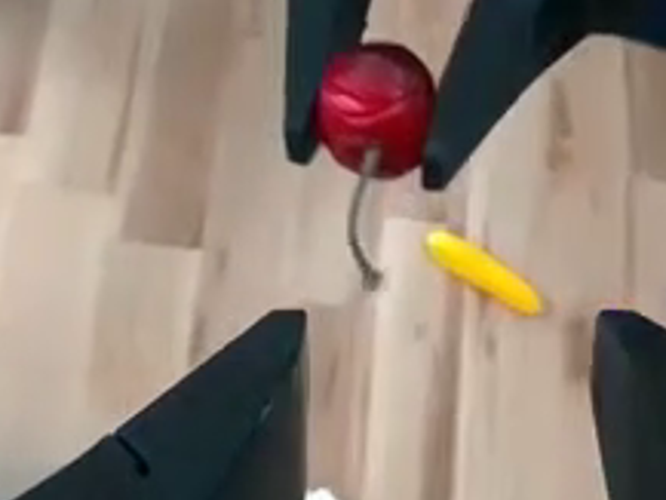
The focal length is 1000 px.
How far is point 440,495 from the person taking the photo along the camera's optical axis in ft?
1.567

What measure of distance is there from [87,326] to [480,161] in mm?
216

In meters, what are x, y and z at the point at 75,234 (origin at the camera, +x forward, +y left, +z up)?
(0.477, 0.121, 0.008)

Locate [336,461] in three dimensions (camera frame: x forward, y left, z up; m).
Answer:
(0.473, -0.002, -0.098)

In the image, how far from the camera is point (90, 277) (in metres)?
0.473

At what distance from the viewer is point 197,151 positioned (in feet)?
1.635

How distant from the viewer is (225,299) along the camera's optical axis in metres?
0.483

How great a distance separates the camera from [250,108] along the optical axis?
0.510m

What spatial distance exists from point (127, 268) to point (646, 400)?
0.407 metres

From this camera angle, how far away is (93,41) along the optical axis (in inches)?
19.81

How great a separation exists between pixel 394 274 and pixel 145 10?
18.7cm

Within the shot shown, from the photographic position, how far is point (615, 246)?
0.528m

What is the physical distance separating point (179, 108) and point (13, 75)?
8.2 centimetres

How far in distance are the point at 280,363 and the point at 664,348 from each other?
1.43 inches

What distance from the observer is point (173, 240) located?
48.5 centimetres

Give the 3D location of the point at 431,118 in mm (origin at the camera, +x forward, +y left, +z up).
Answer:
(169, -17, 23)

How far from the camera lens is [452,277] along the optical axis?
1.663ft
